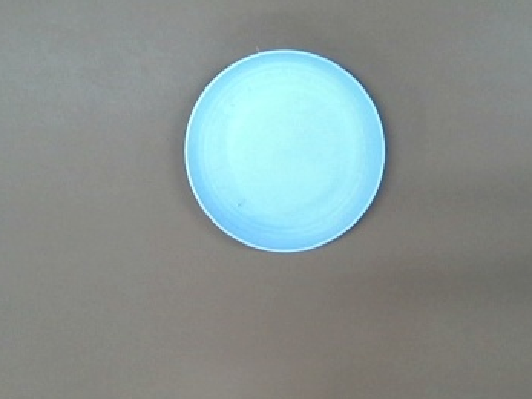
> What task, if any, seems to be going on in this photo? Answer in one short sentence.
No task is clearly under way, as nothing is being handled.
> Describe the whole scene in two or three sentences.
A round, light blue plate sits on a plain grey-brown surface, seen from above. The plate is empty, and nothing else is on the surface around it.
> I'm curious how wide the blue plate at <285, 152> is. Answer in mm. A rough figure will do.
Close to 199 mm.
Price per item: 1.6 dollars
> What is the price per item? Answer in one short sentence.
The price per item is 1.6 dollars.
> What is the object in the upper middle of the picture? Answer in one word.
Plate
